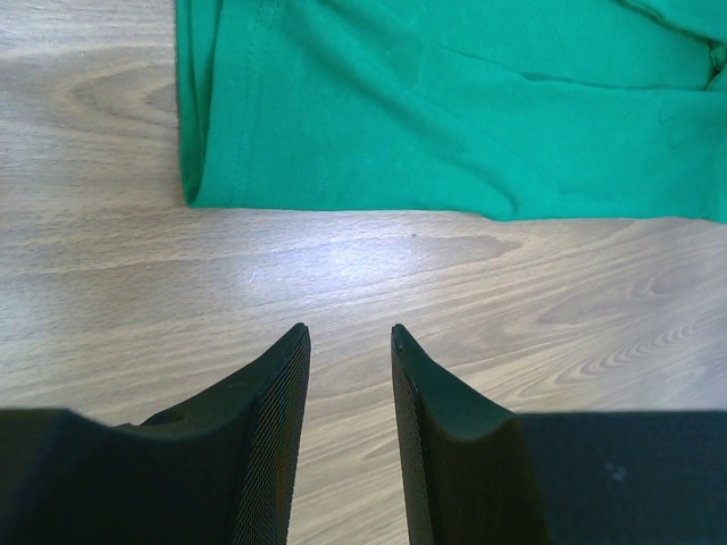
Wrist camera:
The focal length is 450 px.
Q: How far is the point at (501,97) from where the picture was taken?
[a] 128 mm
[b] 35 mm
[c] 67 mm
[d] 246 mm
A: [d]
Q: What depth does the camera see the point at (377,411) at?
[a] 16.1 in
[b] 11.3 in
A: [b]
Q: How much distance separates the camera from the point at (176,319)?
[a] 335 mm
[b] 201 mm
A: [b]
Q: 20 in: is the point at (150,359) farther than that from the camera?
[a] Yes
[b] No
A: [b]
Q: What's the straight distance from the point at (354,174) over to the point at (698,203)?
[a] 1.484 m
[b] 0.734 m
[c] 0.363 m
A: [c]
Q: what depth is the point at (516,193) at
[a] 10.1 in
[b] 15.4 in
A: [a]
